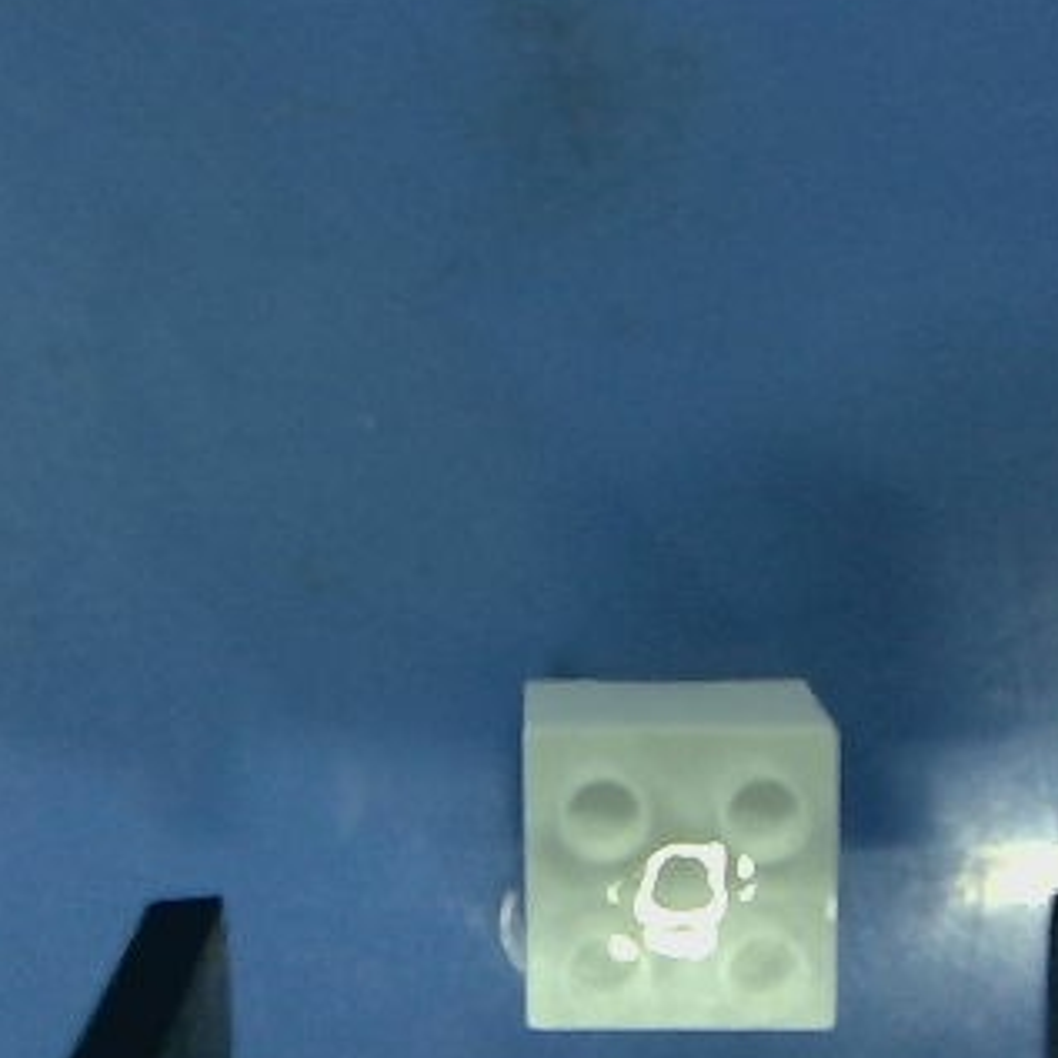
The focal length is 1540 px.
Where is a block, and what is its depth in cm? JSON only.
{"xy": [675, 792], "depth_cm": 16.7}
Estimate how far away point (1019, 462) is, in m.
0.18
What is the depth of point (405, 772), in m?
0.19
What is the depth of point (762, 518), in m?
0.18
